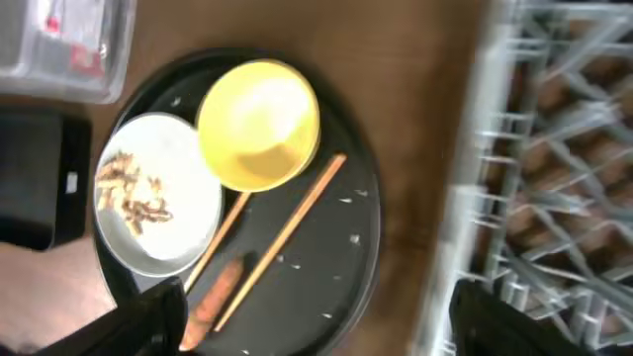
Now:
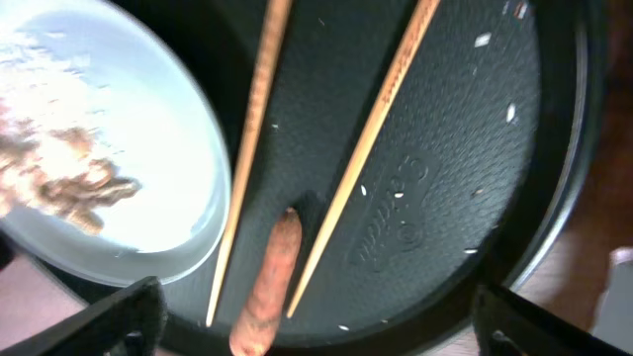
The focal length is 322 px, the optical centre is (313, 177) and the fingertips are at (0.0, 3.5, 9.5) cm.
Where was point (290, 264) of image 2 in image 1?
[228, 287]
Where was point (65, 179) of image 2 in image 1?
[139, 201]
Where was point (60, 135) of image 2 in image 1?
[150, 180]
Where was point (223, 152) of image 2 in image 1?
[220, 213]
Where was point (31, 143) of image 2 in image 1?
[134, 179]
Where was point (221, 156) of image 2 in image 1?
[218, 214]
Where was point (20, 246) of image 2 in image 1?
[93, 230]
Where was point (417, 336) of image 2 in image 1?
out of view
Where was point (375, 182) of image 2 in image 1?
[287, 255]
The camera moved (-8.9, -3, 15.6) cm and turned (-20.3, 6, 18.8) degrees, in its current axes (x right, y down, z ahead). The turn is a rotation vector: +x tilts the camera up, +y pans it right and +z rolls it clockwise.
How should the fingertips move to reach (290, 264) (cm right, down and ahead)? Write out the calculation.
In image 1: (228, 287)
Lens distortion: small
Without the rotation = (228, 287) rotated by (20.3, -6, -18.8) degrees = (219, 198)
Shift in x = 219 - 290 = -71 px
Pixels from centre = 219 - 313 = -94 px
Depth = (focal length · move right - pixels from centre · move ahead) / shift = (322 · (-8.9) - (-94) · 15.6) / (-71) = (-2865.8 - (-1466.4)) / (-71) = -1399.4 / (-71) = 19.7 cm
Right of the camera = (x - centre x) · depth / focal length = (290 - 313) · 19.7 / 322 = -1.4 cm
Down from the camera = (y - centre y) · depth / focal length = (264 - 177) · 19.7 / 322 = 5.3 cm
Offset = (right, down, depth) - fingertips = (-1.4, 5.3, 19.7) - (0.0, 3.5, 9.5) = (-1.4, 1.8, 10.2) cm
If I closed now, would that point be between the fingertips? no
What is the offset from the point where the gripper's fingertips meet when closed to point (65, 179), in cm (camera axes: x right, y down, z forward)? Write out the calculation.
In image 1: (139, 201)
Lens distortion: small, but the shift is too small to rely on once the turn is undone
Estimated depth ≈ 20.9 cm
Right of the camera ≈ -16.3 cm
Down from the camera ≈ 0.2 cm
Offset = (right, down, depth) - fingertips = (-16.3, 0.2, 20.9) - (0.0, 3.5, 9.5) = (-16.3, -3.3, 11.4) cm
If I closed now, would that point be between the fingertips? no
